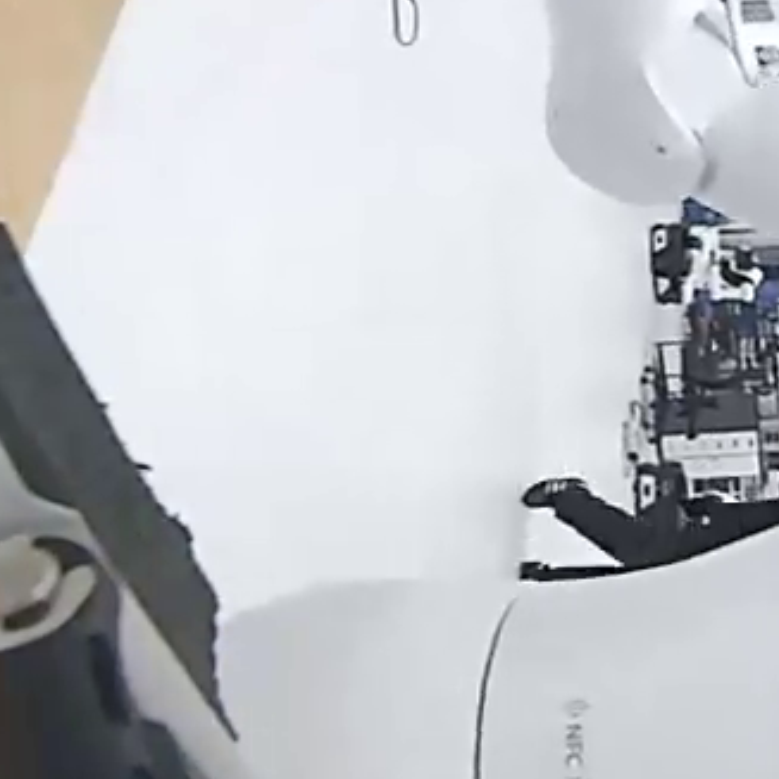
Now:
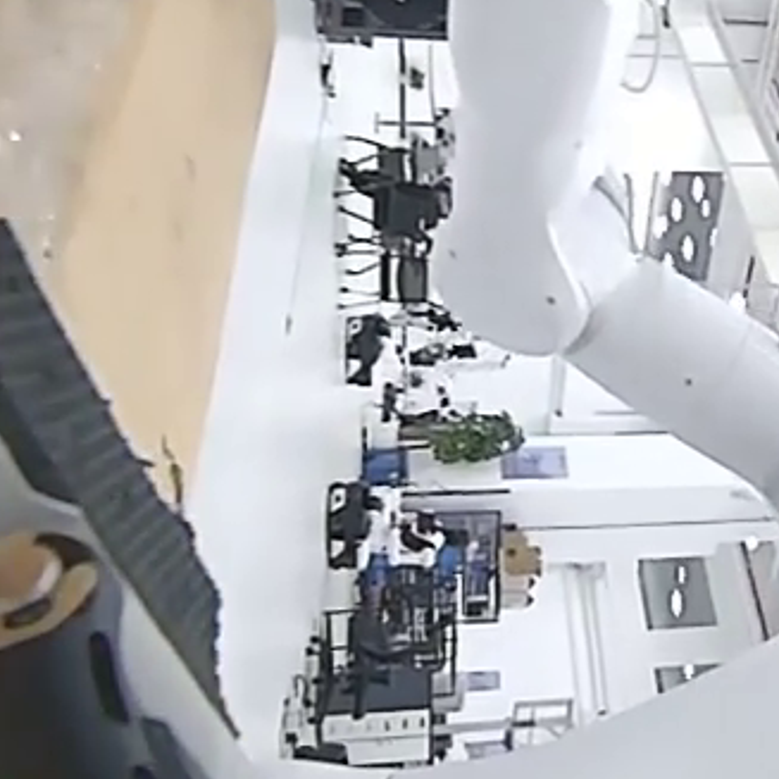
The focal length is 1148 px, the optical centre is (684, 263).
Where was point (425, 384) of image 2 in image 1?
hidden
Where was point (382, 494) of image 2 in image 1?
[700, 233]
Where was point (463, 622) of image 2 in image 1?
out of view
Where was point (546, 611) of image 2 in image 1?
out of view
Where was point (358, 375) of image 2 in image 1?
hidden
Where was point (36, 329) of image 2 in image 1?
on the gripper
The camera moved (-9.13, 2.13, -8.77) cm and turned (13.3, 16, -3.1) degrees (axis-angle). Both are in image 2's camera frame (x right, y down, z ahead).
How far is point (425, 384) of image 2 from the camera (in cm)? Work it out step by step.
Match in image 1: hidden, so can't triangulate
Estimated depth ≈ 786.6 cm
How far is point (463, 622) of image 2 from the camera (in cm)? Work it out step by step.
Match in image 1: out of view, so can't triangulate
Estimated depth ≈ 741.7 cm
